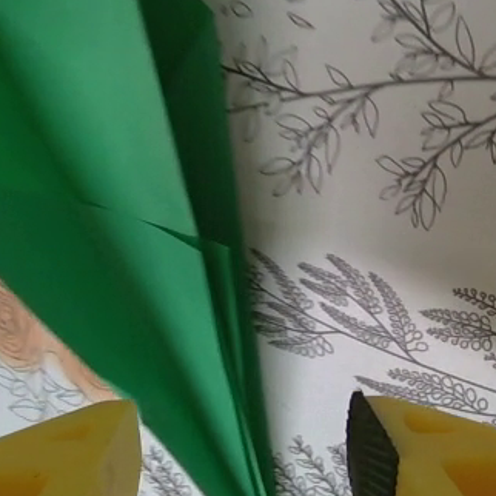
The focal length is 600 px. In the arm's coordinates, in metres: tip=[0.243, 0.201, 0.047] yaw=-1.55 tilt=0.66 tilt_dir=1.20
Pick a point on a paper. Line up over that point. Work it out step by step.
Paper: at (53, 110)
Spot straight below the gripper: (352, 336)
Gap right in the picture: about -0.058 m
Gap up in the picture: about 0.046 m
Picture right, in the arm's axes = (cos(yaw), sin(yaw)) = (cos(-1.55), sin(-1.55)) = (0.021, -1.000)
Picture up, in the arm's axes = (-sin(yaw), cos(yaw)) = (1.000, 0.021)
Move = gap right * picture right + gap up * picture up = -0.058 * (0.021, -1.000) + 0.046 * (1.000, 0.021) = (0.045, 0.059) m
Goal = tip + move = (0.243, 0.201) + (0.045, 0.059) = (0.288, 0.260) m
Distance to move = sqrt(0.045^2 + 0.059^2) = 0.074 m
Lined up before the move (within 0.02 m)? 0.074 >= 0.02, so no
